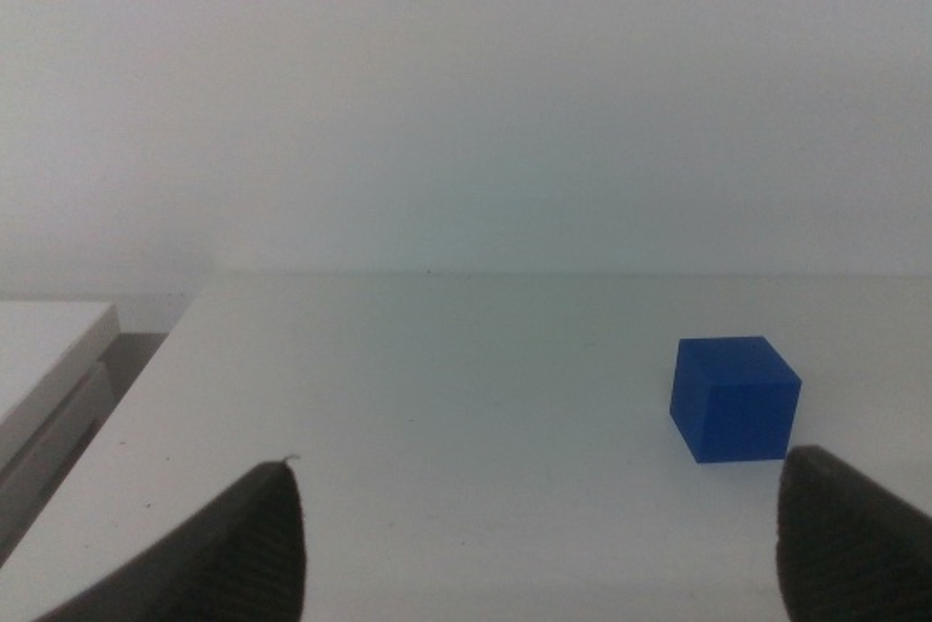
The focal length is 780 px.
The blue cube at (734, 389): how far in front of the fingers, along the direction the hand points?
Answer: 266 mm
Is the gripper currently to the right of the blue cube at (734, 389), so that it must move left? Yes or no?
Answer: No
